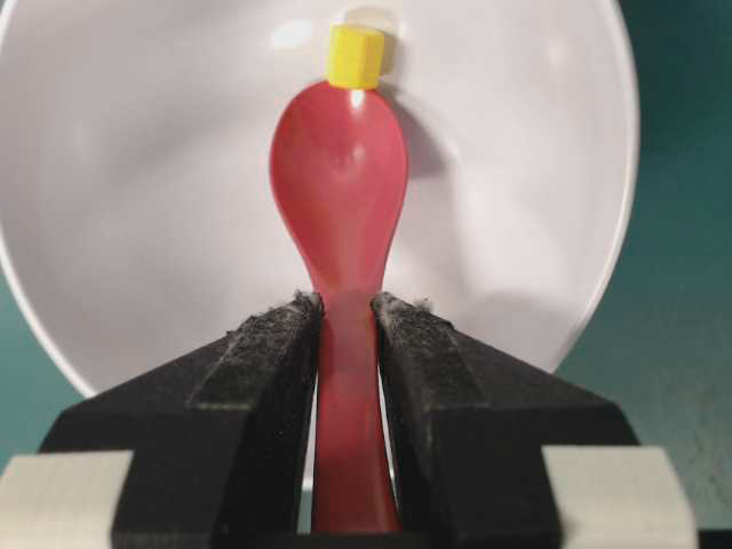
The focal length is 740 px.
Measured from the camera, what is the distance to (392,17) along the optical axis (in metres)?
0.201

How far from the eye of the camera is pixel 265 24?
0.210 m

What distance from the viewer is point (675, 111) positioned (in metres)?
0.211

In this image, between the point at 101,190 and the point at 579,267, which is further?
the point at 101,190

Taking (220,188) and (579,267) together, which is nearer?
(579,267)

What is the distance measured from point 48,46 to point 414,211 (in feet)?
0.343

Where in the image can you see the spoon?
(340, 184)

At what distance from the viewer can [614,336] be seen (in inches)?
8.82

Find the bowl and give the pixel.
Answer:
[138,229]

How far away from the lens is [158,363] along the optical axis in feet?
0.668

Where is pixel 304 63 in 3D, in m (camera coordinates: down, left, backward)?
(-0.064, 0.016, -0.213)

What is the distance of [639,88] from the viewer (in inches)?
8.33

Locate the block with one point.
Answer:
[356, 55]

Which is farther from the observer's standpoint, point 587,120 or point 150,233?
point 150,233

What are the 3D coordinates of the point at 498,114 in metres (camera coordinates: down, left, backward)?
(-0.044, -0.035, -0.193)

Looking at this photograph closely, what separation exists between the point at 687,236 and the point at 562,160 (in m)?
0.065

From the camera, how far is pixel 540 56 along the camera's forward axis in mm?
172

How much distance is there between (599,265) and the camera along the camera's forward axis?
0.159m

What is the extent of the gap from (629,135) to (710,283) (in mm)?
88

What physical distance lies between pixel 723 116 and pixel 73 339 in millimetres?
187
